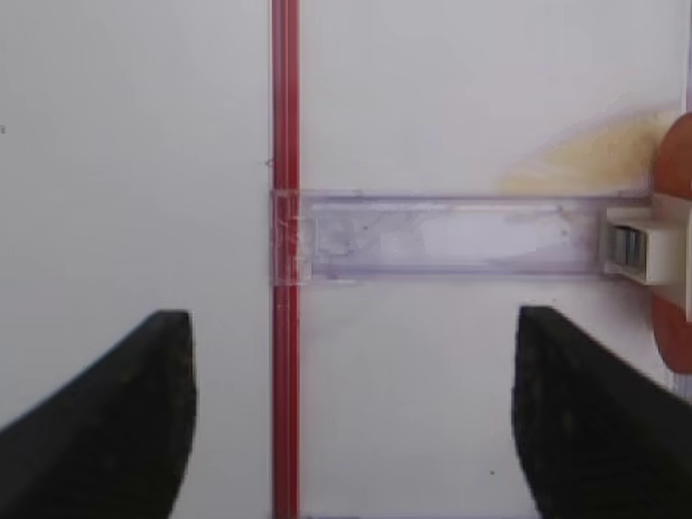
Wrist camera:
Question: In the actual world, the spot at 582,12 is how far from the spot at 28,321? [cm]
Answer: 25.7 cm

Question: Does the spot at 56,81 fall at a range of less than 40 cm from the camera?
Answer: yes

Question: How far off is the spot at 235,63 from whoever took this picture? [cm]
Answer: 28.2 cm

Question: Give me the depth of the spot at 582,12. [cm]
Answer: 27.7 cm

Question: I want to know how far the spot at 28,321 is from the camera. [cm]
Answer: 30.4 cm

